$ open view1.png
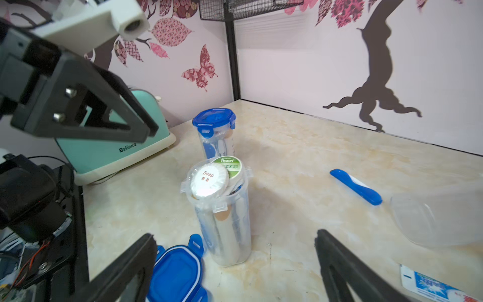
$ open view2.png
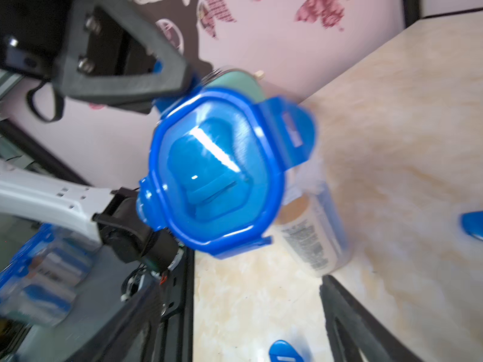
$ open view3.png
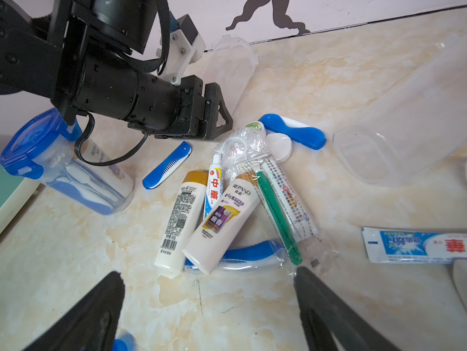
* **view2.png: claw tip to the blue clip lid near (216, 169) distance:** 5.6 cm
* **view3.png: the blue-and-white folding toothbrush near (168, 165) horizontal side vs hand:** left
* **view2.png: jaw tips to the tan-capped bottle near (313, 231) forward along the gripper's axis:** 8.5 cm
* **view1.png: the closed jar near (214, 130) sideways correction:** left 4.4 cm
